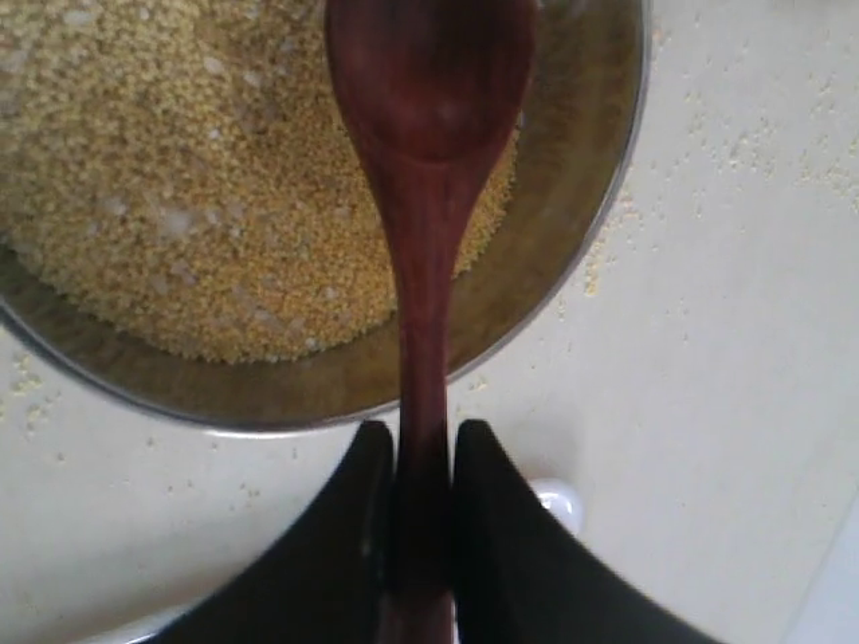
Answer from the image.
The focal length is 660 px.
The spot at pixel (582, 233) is 6.2 cm above the table.
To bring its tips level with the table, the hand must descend 10.0 cm.
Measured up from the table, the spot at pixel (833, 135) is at 0.0 cm.
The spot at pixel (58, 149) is 5.1 cm above the table.
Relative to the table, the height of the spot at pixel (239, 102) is 4.0 cm.
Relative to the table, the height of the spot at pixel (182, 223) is 4.5 cm.
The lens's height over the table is 18.1 cm.
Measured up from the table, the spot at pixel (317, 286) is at 4.2 cm.
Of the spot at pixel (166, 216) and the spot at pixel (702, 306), the spot at pixel (166, 216) is higher.
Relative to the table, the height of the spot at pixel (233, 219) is 4.3 cm.
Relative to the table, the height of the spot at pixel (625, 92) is 6.0 cm.
